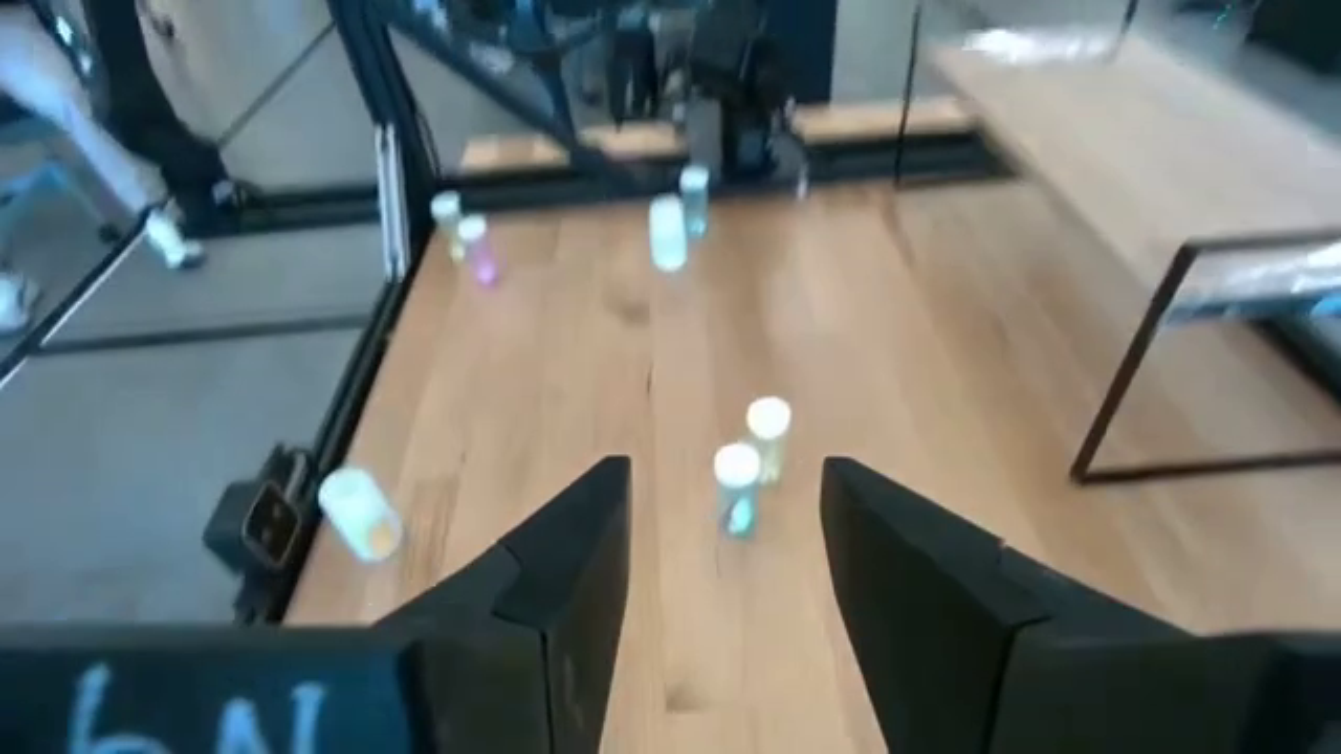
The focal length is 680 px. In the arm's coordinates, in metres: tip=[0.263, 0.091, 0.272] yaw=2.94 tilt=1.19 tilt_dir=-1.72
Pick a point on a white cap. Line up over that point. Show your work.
White cap: pixel (770, 411)
Where the gripper would land: below the picture
Offset right in the picture: about 0.024 m
Offset up in the picture: about 0.232 m
Picture right, in the arm's axes = (cos(yaw), sin(yaw)) = (cos(2.94), sin(2.94)) = (-0.980, 0.200)
Picture up, in the arm's axes = (-sin(yaw), cos(yaw)) = (-0.200, -0.980)
Move = offset right * picture right + offset up * picture up = 0.024 * (-0.980, 0.200) + 0.232 * (-0.200, -0.980) = (-0.070, -0.223) m
Goal = tip + move = (0.263, 0.091) + (-0.070, -0.223) = (0.193, -0.132) m
Length of the move = sqrt((-0.070)^2 + (-0.223)^2) = 0.234 m
Lined up before moving (within 0.02 m)? 0.234 >= 0.02, so no
